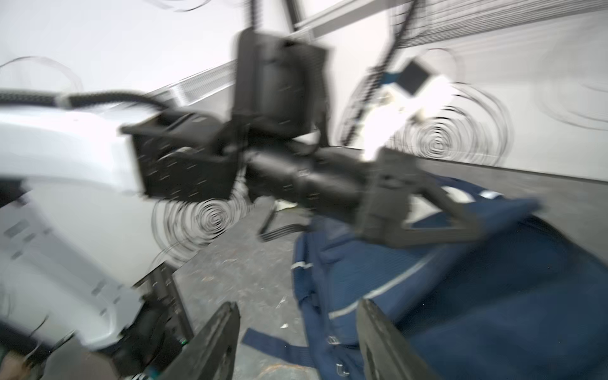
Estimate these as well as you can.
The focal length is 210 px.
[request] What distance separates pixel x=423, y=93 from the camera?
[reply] 0.169 metres
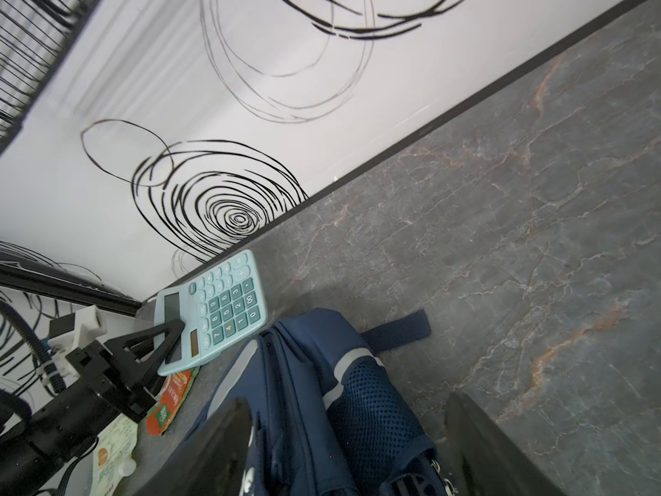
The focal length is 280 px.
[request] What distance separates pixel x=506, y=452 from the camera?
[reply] 0.063 metres
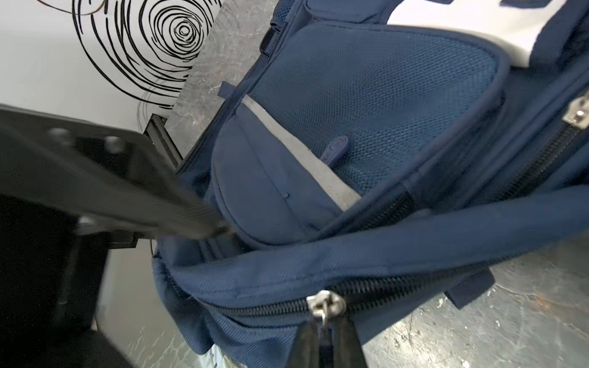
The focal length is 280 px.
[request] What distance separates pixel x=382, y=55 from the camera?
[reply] 0.168 metres
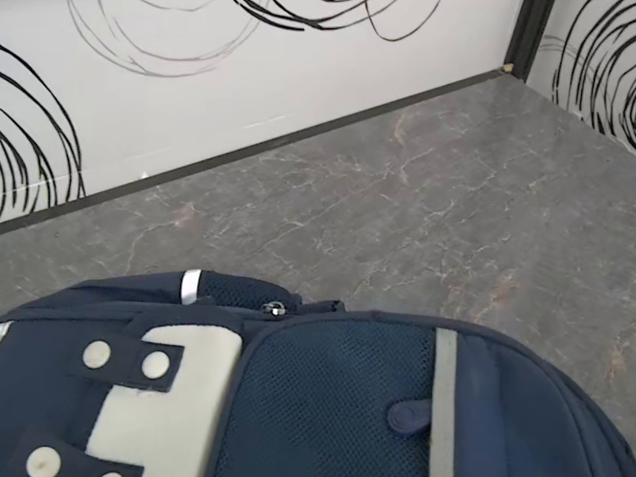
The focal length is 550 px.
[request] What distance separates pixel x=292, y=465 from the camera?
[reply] 0.242 metres
